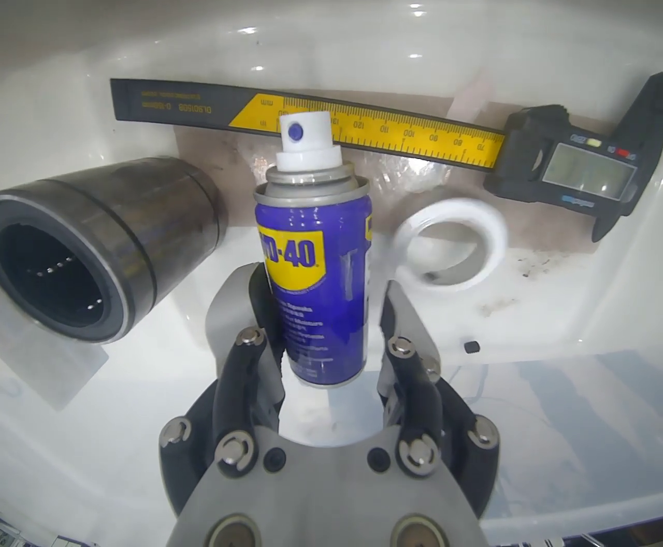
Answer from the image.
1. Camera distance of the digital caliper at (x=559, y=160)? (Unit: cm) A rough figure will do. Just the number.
9
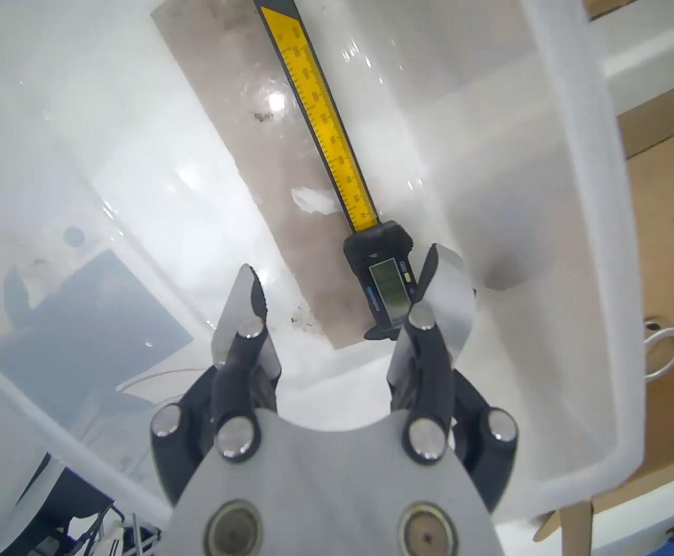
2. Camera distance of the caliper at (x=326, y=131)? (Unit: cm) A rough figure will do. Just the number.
12
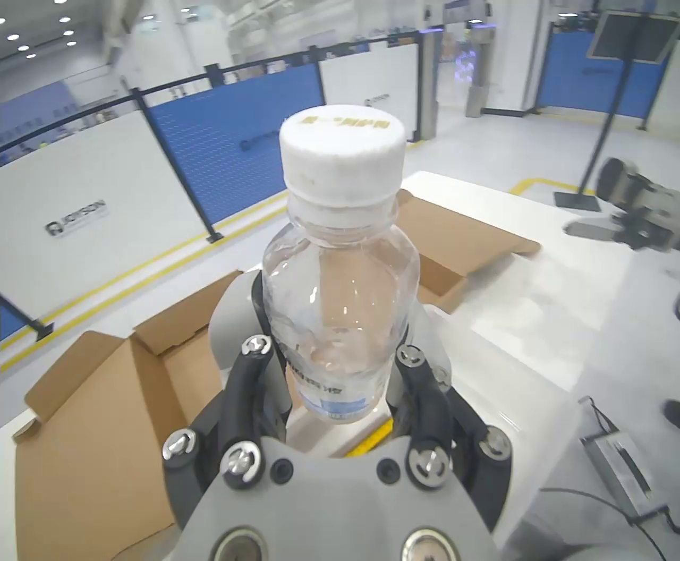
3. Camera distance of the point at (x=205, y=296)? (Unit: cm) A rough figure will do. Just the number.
47
